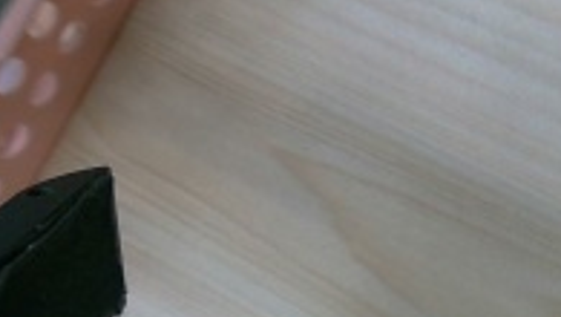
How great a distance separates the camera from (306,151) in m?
0.179

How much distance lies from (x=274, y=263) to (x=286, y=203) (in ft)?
0.057

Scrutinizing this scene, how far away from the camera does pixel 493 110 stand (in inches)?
6.77

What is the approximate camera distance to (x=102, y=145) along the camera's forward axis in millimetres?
189

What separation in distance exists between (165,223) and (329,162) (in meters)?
0.050

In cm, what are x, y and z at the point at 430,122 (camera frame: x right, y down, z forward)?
(4.3, -1.0, 17.5)

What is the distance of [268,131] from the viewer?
18.2 centimetres

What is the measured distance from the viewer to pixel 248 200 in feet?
0.593

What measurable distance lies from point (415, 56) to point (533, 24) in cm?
3.5

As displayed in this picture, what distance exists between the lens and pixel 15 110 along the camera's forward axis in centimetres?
16.2

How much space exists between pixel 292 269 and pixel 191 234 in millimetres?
30

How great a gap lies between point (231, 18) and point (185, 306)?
3.30 inches

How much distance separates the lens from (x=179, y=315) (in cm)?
18.1

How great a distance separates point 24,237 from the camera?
72 mm

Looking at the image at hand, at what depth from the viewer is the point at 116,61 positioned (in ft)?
0.625

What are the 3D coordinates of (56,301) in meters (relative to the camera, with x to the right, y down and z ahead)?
(-0.026, 0.017, 0.076)

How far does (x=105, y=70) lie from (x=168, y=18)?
0.94 inches

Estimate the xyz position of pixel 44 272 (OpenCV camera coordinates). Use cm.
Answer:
(-2.6, 1.3, 7.4)
